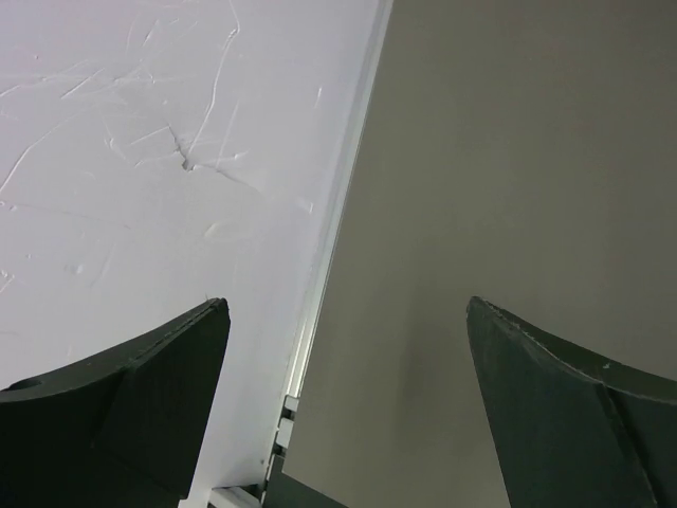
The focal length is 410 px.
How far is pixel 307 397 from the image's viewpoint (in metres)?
0.32

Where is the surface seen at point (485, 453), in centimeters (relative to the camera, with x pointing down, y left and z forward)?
(11.2, -7.9, 23.0)

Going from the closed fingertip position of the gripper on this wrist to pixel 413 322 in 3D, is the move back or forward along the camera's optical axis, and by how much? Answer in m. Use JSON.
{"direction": "forward", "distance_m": 0.135}

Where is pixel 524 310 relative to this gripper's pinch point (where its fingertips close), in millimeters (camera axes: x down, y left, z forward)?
(14, -105, 92)

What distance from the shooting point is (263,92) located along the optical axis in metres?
0.40

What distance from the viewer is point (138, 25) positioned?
0.31 meters

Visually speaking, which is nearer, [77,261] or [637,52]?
[637,52]

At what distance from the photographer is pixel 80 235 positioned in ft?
0.94

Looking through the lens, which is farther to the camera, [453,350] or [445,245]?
[445,245]

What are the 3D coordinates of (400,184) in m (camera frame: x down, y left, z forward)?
(-0.056, -0.045, 0.329)

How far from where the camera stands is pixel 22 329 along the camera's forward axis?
0.867 feet

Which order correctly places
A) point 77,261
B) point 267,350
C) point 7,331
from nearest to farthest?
point 7,331 → point 77,261 → point 267,350

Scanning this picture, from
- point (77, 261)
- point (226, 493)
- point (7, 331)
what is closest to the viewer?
point (7, 331)

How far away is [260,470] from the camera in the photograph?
1.253 ft

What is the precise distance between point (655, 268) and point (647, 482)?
0.19 m

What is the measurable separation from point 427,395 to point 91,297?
9.58 inches

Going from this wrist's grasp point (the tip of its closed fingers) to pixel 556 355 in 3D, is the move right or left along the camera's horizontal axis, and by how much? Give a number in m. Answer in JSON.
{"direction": "right", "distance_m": 0.046}

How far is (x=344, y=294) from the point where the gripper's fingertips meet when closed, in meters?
0.18

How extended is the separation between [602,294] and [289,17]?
1.245ft

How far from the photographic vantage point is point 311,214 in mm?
446

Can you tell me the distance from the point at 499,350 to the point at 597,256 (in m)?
0.15

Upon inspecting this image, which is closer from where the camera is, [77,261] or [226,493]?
[77,261]

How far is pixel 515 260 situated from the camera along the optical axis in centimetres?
25.3

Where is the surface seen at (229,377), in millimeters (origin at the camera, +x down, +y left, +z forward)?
(111, 105, 375)

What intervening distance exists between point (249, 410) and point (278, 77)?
0.32m

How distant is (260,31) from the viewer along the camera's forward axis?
0.39m

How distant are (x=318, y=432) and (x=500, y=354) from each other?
223mm
